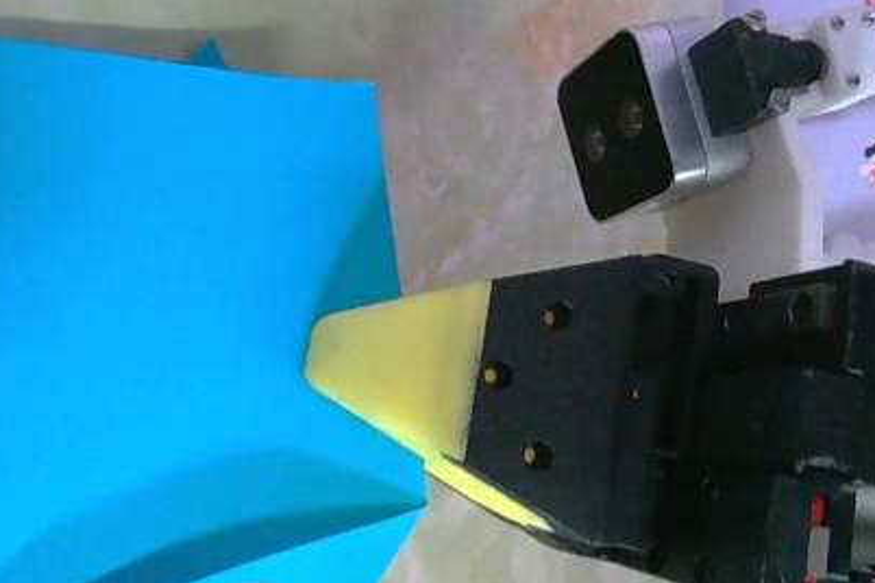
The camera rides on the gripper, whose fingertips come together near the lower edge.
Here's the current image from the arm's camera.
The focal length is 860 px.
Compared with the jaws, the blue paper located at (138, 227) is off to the left.
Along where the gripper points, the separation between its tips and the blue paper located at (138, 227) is 81 mm.
